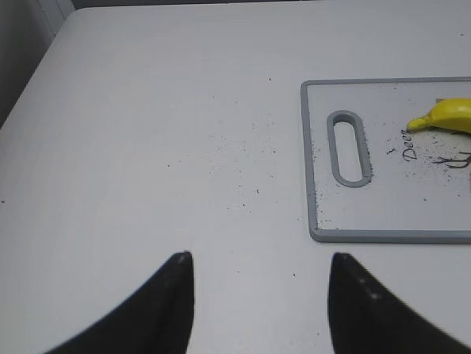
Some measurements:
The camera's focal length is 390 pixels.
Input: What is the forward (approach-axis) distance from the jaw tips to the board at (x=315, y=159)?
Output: Around 303 mm
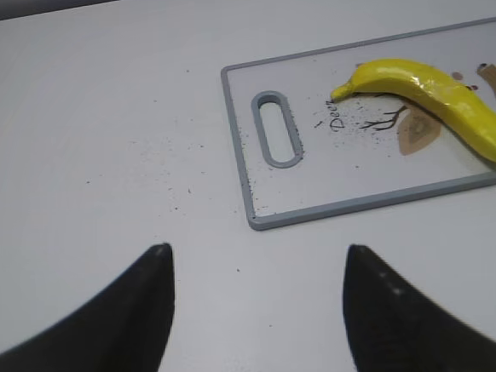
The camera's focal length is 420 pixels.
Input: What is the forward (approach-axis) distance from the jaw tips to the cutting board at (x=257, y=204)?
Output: Around 246 mm
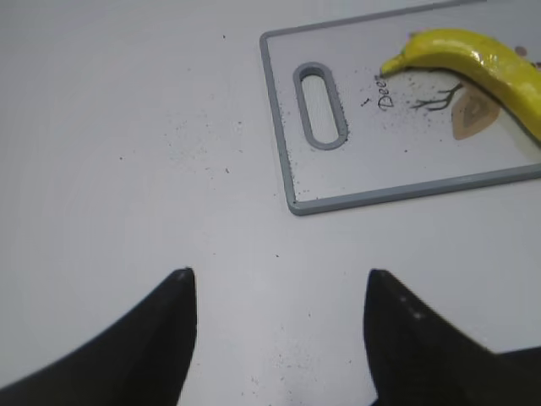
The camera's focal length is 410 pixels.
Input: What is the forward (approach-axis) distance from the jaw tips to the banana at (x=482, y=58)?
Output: Around 298 mm
